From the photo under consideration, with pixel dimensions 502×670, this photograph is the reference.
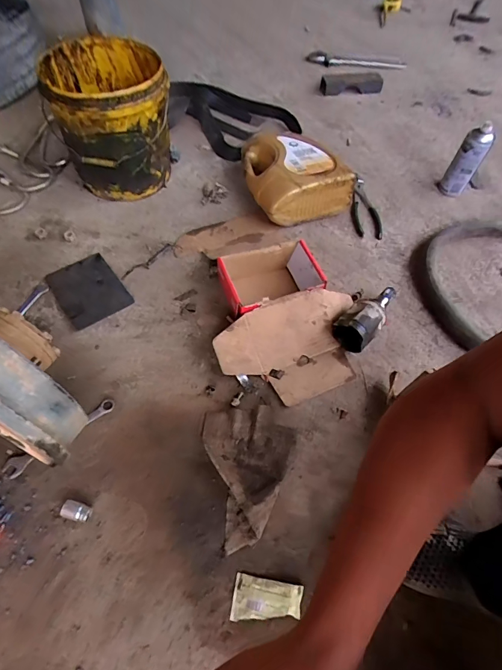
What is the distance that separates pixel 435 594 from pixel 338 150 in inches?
41.92

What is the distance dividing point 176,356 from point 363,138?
0.846 meters

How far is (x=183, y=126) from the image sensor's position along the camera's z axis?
3.671 feet

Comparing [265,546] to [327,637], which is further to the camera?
[265,546]

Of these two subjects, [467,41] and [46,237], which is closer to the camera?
[46,237]

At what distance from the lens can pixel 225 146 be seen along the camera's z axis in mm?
1059

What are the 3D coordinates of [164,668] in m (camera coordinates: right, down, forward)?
(-0.110, 0.420, 0.492)

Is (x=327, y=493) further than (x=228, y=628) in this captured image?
Yes

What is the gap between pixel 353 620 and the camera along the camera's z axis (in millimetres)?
278

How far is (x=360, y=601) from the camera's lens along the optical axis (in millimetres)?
288

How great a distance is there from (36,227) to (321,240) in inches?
25.84

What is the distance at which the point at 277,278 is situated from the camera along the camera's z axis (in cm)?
83.2

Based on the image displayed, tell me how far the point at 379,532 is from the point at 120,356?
1.829 feet

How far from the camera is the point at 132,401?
2.281ft

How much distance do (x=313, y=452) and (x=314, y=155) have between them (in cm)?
66.3

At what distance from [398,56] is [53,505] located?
1487 mm

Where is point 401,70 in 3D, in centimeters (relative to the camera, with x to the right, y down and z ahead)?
(46.1, -80.9, 119.3)

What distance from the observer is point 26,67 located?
110.2 centimetres

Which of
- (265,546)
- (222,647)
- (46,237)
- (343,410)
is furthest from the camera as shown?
(46,237)

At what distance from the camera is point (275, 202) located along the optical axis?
87.6cm

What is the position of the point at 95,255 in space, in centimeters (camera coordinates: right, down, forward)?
(-34.4, -17.6, 86.3)

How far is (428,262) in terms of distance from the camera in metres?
0.866

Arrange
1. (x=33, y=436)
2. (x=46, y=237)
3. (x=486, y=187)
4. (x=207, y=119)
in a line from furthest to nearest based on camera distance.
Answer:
(x=207, y=119), (x=486, y=187), (x=46, y=237), (x=33, y=436)
